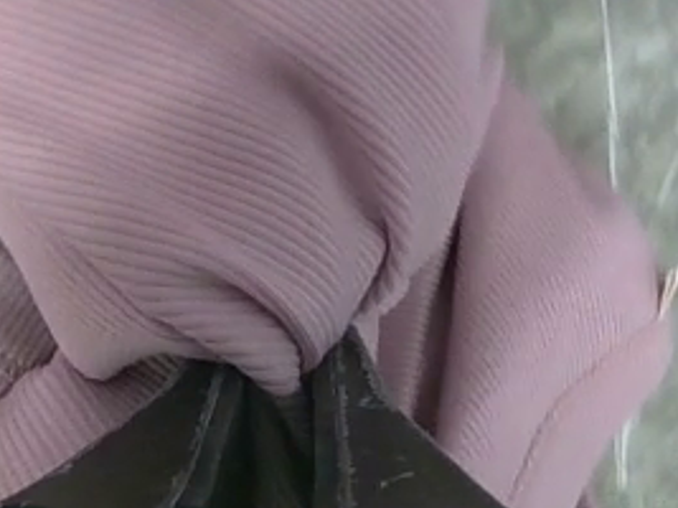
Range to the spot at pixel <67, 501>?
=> 0.079 m
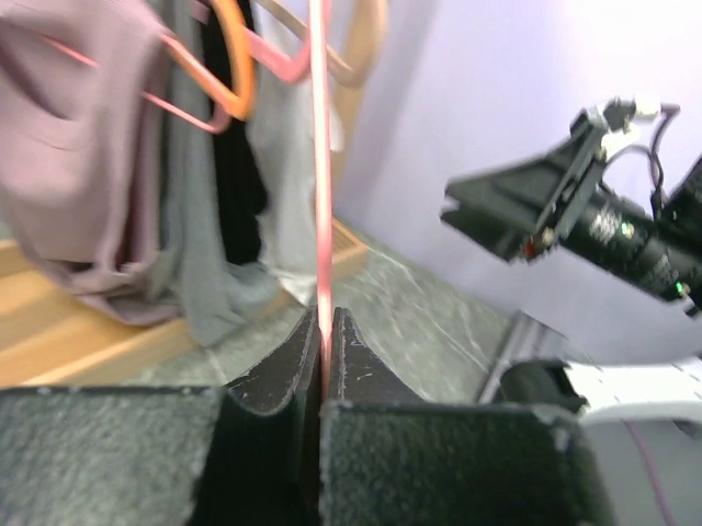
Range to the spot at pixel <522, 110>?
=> 0.645 m
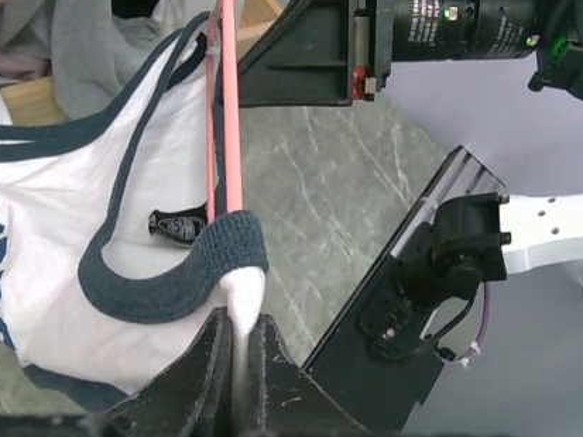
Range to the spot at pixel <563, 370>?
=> 0.719 m
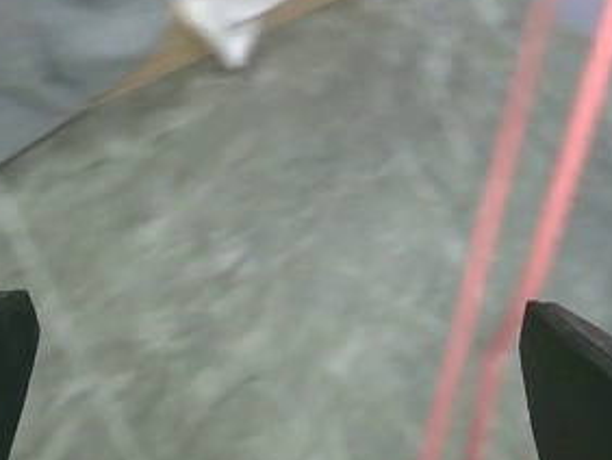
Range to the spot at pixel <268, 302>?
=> 0.437 m
